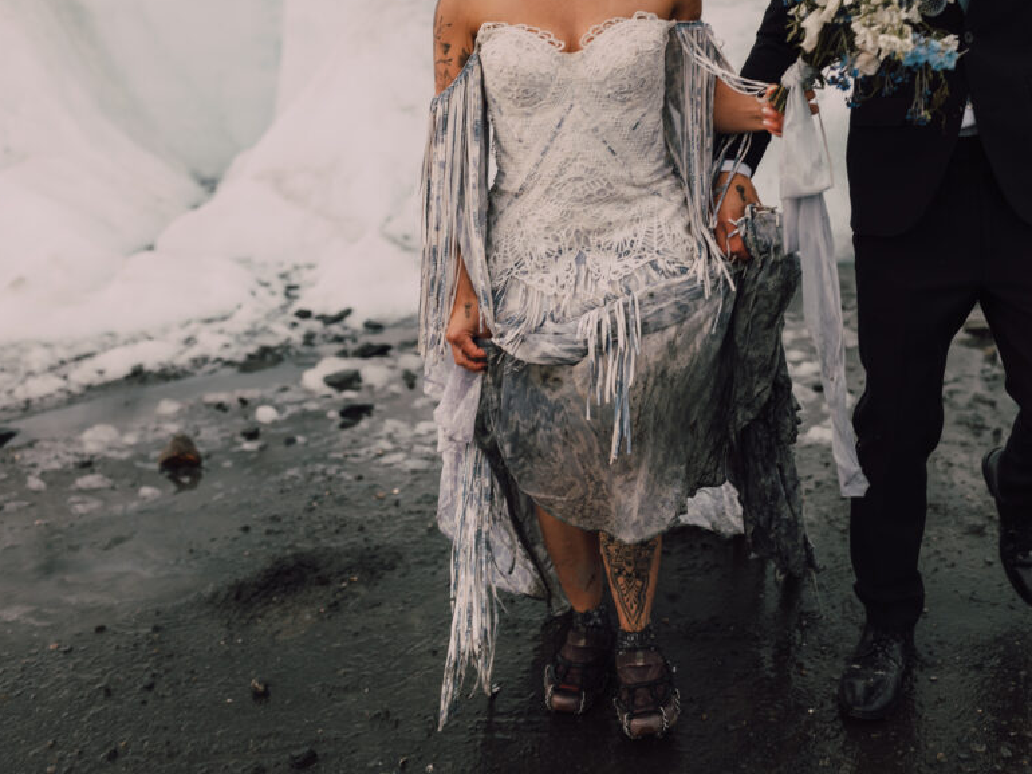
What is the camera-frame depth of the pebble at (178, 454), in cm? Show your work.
Edges: (158, 460), (203, 460)
Actual size parallel to the image plane ≈ 17.6 cm
Size in pixels = 203 − 158 = 45 px
Focal length ≈ 1050 px
Depth = focal length × actual size / size in pixels = 1050 × 17.6 / 45 = 410.7 cm
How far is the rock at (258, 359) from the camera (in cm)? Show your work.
Edges: (237, 365), (285, 350)
Actual size parallel to the image plane ≈ 25.1 cm
Size in pixels = √((285 − 237)² + (365 − 350)²) = 50 px
Depth = focal length × actual size / size in pixels = 1050 × 25.1 / 50 = 527.1 cm
